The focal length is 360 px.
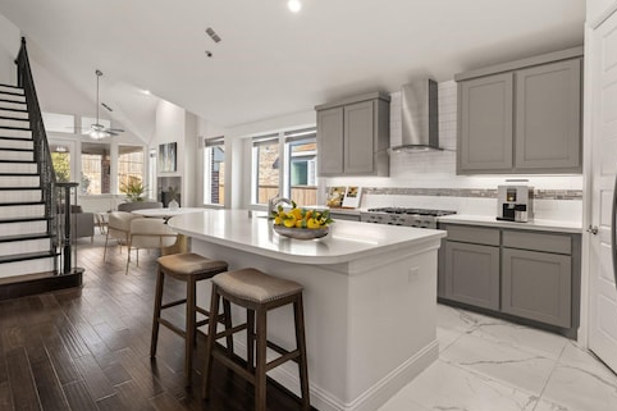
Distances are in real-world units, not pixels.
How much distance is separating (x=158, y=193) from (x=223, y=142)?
8.97 feet

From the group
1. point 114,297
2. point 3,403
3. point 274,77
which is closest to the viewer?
point 3,403

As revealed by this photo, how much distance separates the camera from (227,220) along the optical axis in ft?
9.37

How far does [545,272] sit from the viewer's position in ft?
10.2

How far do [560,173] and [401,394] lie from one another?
229cm

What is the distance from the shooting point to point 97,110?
8173 millimetres

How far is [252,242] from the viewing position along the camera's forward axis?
191 centimetres

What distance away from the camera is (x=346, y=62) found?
4116 mm

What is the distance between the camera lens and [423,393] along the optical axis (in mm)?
2216

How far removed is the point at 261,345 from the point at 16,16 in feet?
24.9

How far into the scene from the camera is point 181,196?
786cm

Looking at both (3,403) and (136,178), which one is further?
(136,178)

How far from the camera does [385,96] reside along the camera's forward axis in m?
4.45

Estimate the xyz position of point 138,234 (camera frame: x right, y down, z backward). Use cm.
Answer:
(-220, 37, -448)

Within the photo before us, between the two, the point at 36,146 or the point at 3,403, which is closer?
the point at 3,403

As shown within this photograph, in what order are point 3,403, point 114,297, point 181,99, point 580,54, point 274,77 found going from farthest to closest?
point 181,99, point 274,77, point 114,297, point 580,54, point 3,403

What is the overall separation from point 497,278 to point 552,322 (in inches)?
18.4

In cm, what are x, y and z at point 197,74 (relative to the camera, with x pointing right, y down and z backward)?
(-170, -200, -522)

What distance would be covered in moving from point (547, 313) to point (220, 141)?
19.8ft

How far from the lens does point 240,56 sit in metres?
4.51

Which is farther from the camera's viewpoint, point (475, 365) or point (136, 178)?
point (136, 178)

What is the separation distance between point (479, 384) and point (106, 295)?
3397mm

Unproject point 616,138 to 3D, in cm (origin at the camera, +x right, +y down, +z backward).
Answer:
(193, -43, -244)
